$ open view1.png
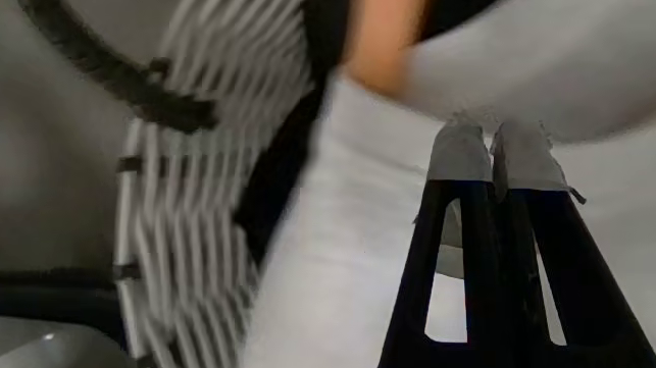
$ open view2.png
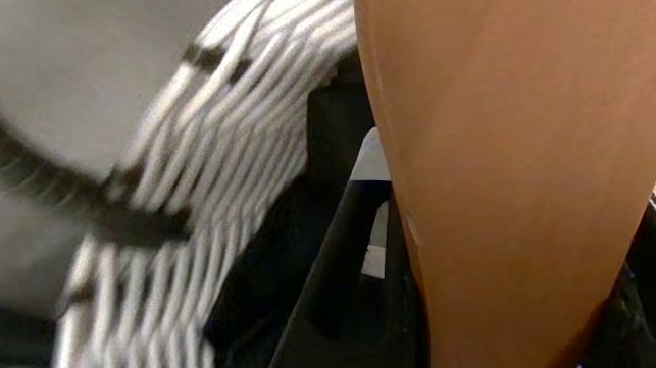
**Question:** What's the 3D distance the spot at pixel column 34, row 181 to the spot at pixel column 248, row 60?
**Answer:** The distance is about 0.061 m.

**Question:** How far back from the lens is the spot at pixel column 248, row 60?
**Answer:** The camera is 0.169 m from the spot at pixel column 248, row 60.

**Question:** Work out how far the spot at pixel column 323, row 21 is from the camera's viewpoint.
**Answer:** Approximately 0.167 m.

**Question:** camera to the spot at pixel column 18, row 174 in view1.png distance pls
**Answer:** Roughly 0.676 m.

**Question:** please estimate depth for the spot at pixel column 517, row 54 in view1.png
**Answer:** Roughly 0.198 m.

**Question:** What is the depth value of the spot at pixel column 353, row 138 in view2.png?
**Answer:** Looks like 0.192 m.

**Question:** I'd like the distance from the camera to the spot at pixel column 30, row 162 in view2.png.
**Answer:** Looks like 0.174 m.

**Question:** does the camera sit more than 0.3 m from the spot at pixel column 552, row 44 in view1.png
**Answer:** no

